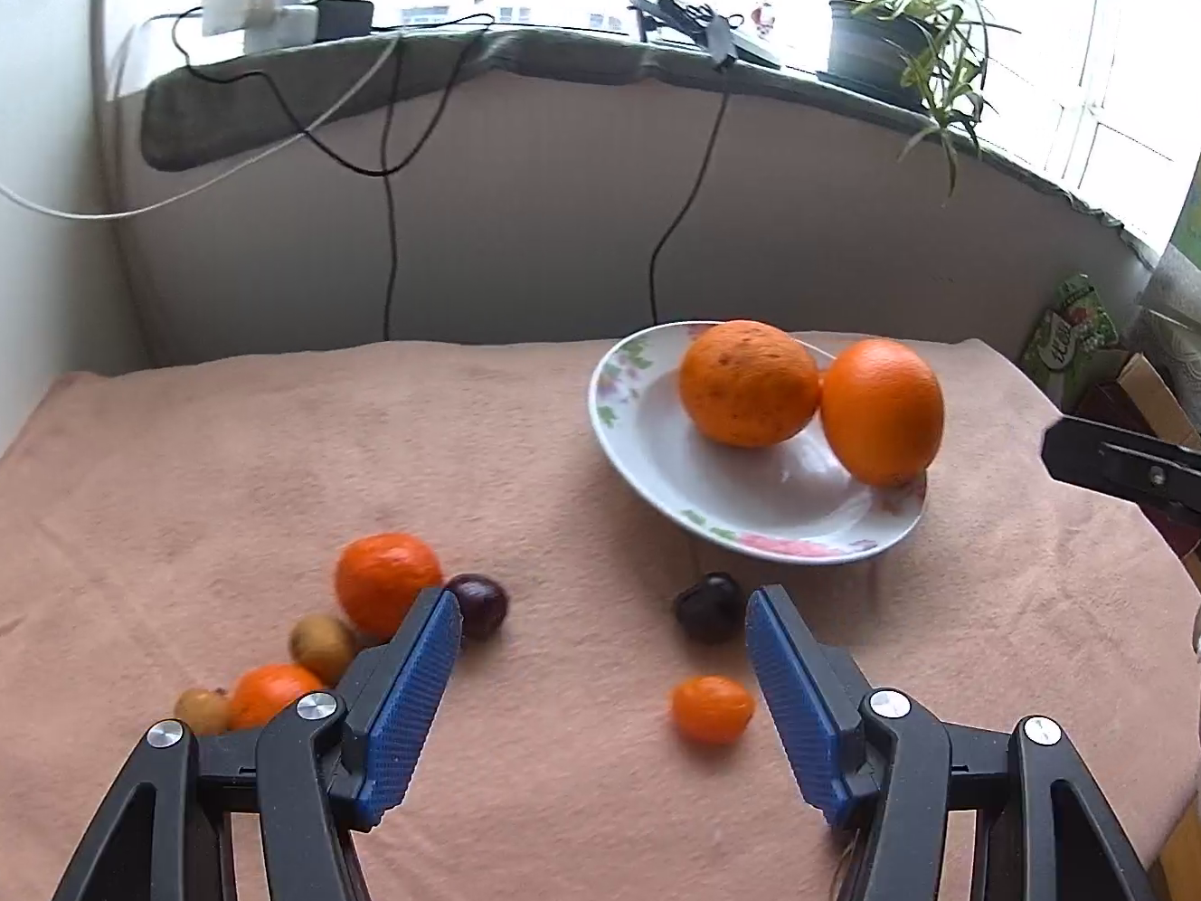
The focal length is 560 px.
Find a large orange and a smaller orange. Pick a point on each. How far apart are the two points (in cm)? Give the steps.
Large orange: pixel (747, 378), depth ≈ 24.7 cm
Smaller orange: pixel (712, 709), depth ≈ 16.5 cm
Offset in the image plane ≈ 12.1 cm
Depth offset = 24.7 - 16.5 = 8.2 cm
Straight-line distance = √(offset in the image plane² + depth offset²) = √(12.1² + 8.2²) = 14.6 cm
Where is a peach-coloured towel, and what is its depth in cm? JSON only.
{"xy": [566, 868], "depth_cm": 13.4}
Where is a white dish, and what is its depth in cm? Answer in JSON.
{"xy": [787, 505], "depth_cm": 25.8}
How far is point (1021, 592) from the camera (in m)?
0.229
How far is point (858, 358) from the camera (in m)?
0.241
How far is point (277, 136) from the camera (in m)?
0.321
